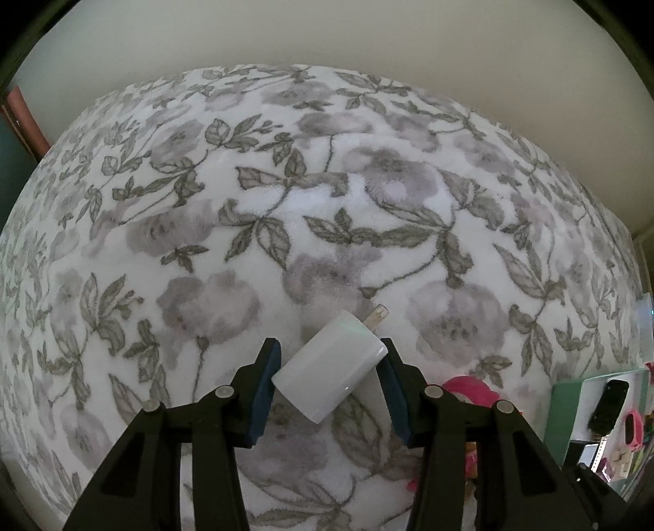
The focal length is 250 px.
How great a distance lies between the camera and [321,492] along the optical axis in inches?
4.12

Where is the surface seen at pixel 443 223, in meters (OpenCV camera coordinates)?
(0.084, -0.041, 0.163)

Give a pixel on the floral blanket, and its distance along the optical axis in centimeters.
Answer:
(327, 196), 16.1 centimeters

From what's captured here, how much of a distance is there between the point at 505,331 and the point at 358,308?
0.352 feet

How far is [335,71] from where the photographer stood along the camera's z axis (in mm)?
240

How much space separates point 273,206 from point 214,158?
0.281 feet

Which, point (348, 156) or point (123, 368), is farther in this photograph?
point (348, 156)

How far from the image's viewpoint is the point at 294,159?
0.178 metres

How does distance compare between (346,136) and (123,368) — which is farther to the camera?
(346,136)

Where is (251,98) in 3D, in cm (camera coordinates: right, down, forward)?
(-8.2, -20.0, 21.3)

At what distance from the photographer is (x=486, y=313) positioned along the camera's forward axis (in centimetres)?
14.2

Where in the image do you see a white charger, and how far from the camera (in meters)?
[331, 370], 0.094 meters

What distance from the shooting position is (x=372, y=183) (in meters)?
0.164

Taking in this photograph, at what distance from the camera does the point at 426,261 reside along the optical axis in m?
0.153

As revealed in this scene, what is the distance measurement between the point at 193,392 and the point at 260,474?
2.39 inches

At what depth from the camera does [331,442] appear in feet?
0.380

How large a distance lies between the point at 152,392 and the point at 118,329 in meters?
0.051

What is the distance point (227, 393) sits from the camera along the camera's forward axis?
0.073 meters
